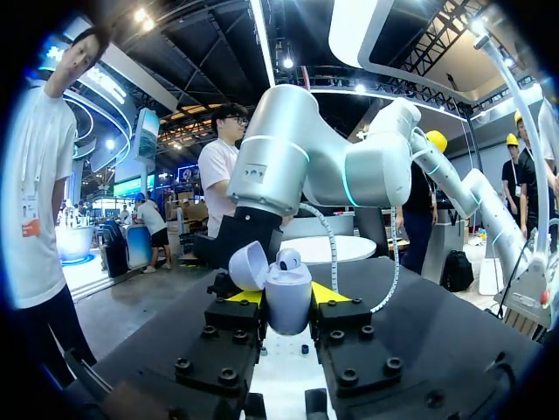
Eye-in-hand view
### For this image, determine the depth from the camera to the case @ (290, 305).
around 9.1cm

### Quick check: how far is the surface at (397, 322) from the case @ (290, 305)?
around 28.8cm

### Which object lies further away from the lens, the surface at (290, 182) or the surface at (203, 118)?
the surface at (203, 118)

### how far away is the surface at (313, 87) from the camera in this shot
around 284.9cm

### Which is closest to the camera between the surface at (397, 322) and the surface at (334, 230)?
the surface at (397, 322)

